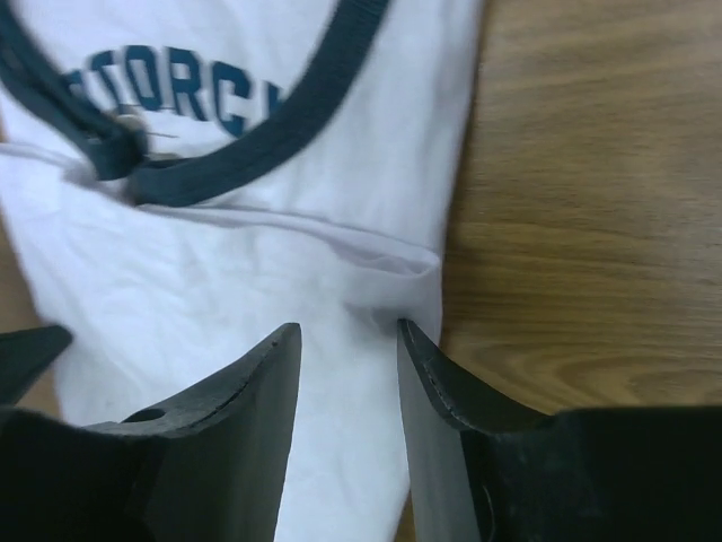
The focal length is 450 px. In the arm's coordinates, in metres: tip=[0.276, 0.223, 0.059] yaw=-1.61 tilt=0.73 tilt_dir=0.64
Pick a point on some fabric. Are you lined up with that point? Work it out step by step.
Fabric: pixel (327, 245)
Where the gripper would land, going straight down: (374, 311)
Offset right in the picture ≈ -0.018 m
Offset up in the picture ≈ 0.023 m
Picture right, in the arm's axes = (cos(yaw), sin(yaw)) = (cos(-1.61), sin(-1.61)) = (-0.039, -0.999)
Picture up, in the arm's axes = (-sin(yaw), cos(yaw)) = (0.999, -0.039)
Move = offset right × picture right + offset up × picture up = -0.018 × (-0.039, -0.999) + 0.023 × (0.999, -0.039) = (0.024, 0.017) m
Goal = tip + move = (0.276, 0.223) + (0.024, 0.017) = (0.300, 0.240) m
Length of the move = √(0.024² + 0.017²) = 0.029 m
Lined up (within 0.02 m)? 0.029 ≥ 0.02, so no
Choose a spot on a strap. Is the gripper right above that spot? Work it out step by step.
Strap: pixel (174, 183)
Where the gripper would land, going straight down: (374, 311)
Offset right in the picture ≈ -0.093 m
Offset up in the picture ≈ 0.043 m
Picture right, in the arm's axes = (cos(yaw), sin(yaw)) = (cos(-1.61), sin(-1.61)) = (-0.039, -0.999)
Picture up, in the arm's axes = (-sin(yaw), cos(yaw)) = (0.999, -0.039)
Move = offset right × picture right + offset up × picture up = -0.093 × (-0.039, -0.999) + 0.043 × (0.999, -0.039) = (0.047, 0.091) m
Goal = tip + move = (0.276, 0.223) + (0.047, 0.091) = (0.323, 0.314) m
Length of the move = √(0.047² + 0.091²) = 0.102 m
Lined up (within 0.02 m)? 0.102 ≥ 0.02, so no
